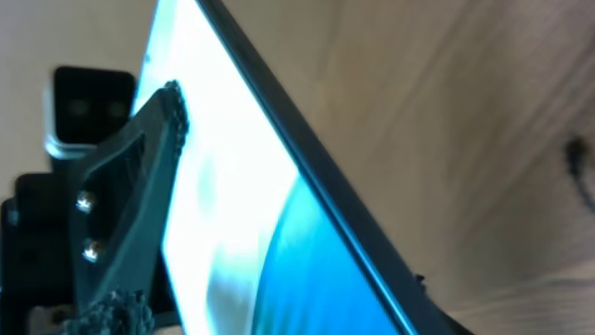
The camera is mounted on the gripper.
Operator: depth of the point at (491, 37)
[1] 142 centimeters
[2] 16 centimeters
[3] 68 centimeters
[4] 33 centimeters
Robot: [4]
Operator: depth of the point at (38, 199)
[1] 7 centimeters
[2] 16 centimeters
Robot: [2]
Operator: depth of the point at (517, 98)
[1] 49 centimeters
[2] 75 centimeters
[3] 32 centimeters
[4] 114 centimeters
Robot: [3]
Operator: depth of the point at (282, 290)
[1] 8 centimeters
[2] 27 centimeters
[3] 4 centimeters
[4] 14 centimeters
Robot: [1]
